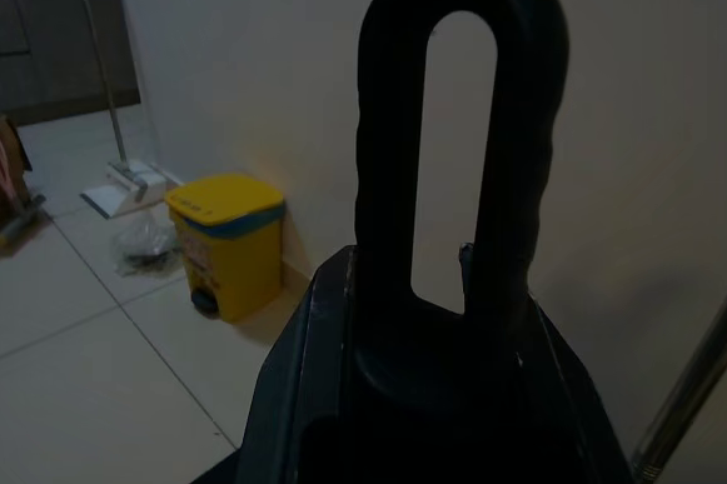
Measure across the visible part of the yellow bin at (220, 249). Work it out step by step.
True size ≈ 20.3 cm
Edges: (184, 259), (281, 233)
Size in the image = √((281 − 184)² + (259 − 233)²) = 100 px
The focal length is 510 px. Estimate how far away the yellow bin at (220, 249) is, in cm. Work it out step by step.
Distance = focal length × true size ÷ size in the image = 510 × 20.3 ÷ 100 = 103.5 cm
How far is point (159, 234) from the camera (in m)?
1.194
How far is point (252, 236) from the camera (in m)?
0.995
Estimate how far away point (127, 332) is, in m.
1.010
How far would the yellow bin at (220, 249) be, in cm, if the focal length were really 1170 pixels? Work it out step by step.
Distance = focal length × true size ÷ size in the image = 1170 × 20.3 ÷ 100 = 237.5 cm
